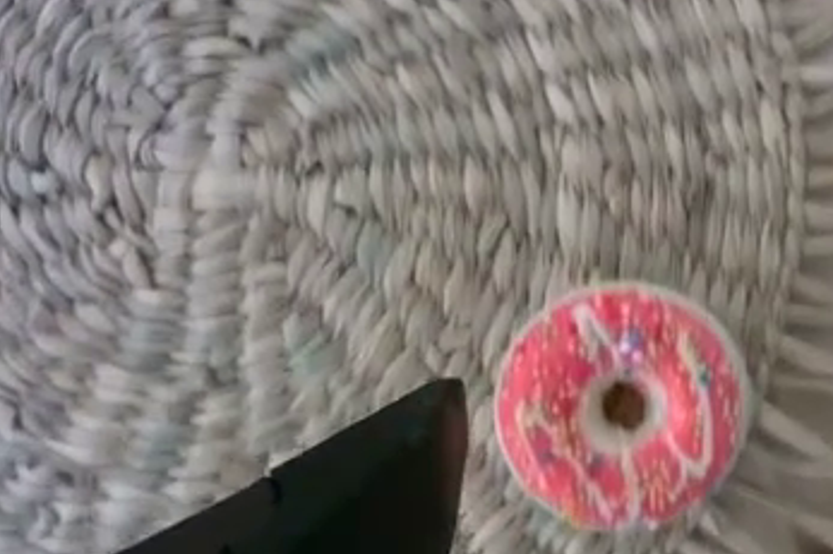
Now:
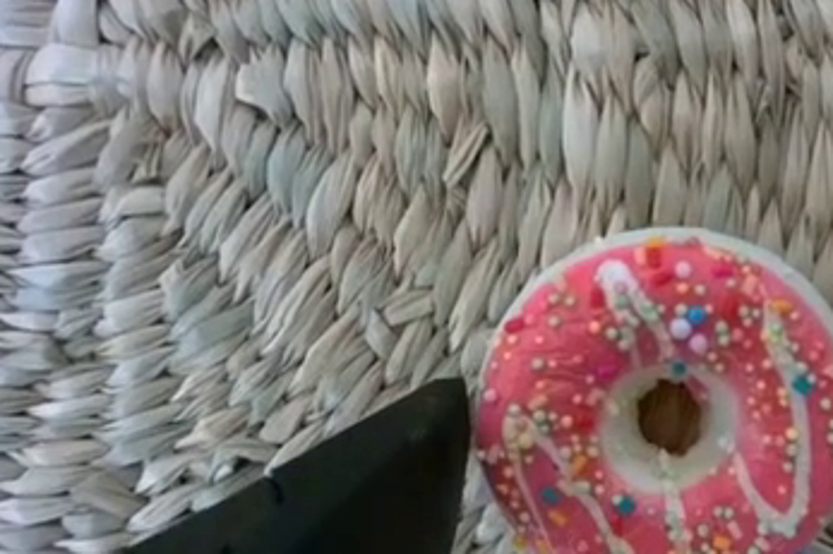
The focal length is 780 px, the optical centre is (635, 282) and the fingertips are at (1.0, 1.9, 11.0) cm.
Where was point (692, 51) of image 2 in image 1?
[642, 162]
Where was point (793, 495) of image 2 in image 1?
[702, 450]
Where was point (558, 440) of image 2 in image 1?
[550, 421]
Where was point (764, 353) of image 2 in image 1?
[679, 361]
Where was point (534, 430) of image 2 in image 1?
[534, 416]
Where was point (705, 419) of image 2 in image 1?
[648, 404]
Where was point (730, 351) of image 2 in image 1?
[658, 360]
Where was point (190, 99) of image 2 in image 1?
[303, 202]
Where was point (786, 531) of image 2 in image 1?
[699, 474]
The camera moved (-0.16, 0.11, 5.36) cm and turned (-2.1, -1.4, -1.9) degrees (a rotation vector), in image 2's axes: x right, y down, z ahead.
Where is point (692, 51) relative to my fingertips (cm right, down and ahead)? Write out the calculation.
Match in image 1: (642, 162)
Lens distortion: small
Without the rotation = (642, 162) rotated by (2.1, 1.4, 1.9) degrees = (666, 133)
Parallax in y = 133 - 51 = 82 px
Pixels from centre = 133 - 282 = -149 px
Depth = (focal length * move down - pixels from centre * move ahead) / parallax = (780 * 0.11 - (-149) * 5.36) / 82 = (85.8 - (-798.64)) / 82 = 884.44 / 82 = 10.8 cm
Right of the camera = (x - centre x) * depth / focal length = (692 - 635) * 10.8 / 780 = 0.8 cm
Down from the camera = (y - centre y) * depth / focal length = (51 - 282) * 10.8 / 780 = -3.2 cm
From the fingertips = (right, down, depth) - fingertips = (0.8, -3.2, 10.8) - (1.0, 1.9, 11.0) = (-0.2, -5.1, -0.2) cm
If I closed now, would that point be between the fingertips? no
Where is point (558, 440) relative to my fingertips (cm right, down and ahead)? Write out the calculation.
Match in image 1: (550, 421)
Lens distortion: small
Without the rotation = (550, 421) rotated by (2.1, 1.4, 1.9) degrees = (566, 389)
Parallax in y = 389 - 440 = -51 px
Pixels from centre = 389 - 282 = 107 px
Depth = (focal length * move down - pixels from centre * move ahead) / parallax = (780 * 0.11 - 107 * 5.36) / (-51) = (85.8 - 573.52) / (-51) = -487.72 / (-51) = 9.6 cm
Right of the camera = (x - centre x) * depth / focal length = (558 - 635) * 9.6 / 780 = -0.9 cm
Down from the camera = (y - centre y) * depth / focal length = (440 - 282) * 9.6 / 780 = 1.9 cm
From the fingertips = (right, down, depth) - fingertips = (-0.9, 1.9, 9.6) - (1.0, 1.9, 11.0) = (-1.9, 0.0, -1.4) cm
If I closed now, would that point be between the fingertips? yes
